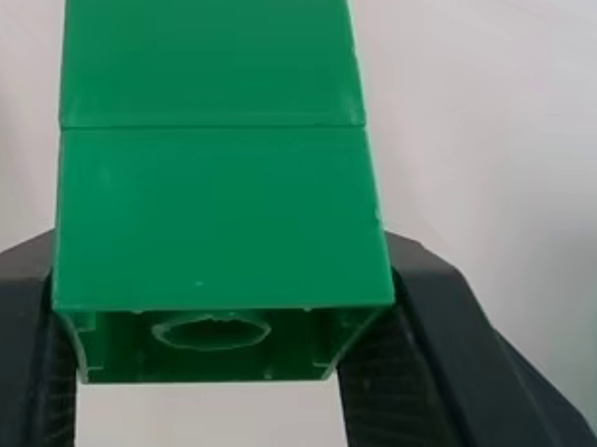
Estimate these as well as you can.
Query: the depth at the green block at x=211, y=178? Give it in millimetres.
Result: 76
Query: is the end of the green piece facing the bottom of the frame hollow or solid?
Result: It's hollow, with a round tube visible inside.
Query: I'd like the distance from the camera to the surface at x=240, y=276. Give it in millimetres.
Result: 72
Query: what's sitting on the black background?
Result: The background is whitish, not black; green plastic bricks are in front of it.
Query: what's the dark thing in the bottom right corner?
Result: a black gripper finger
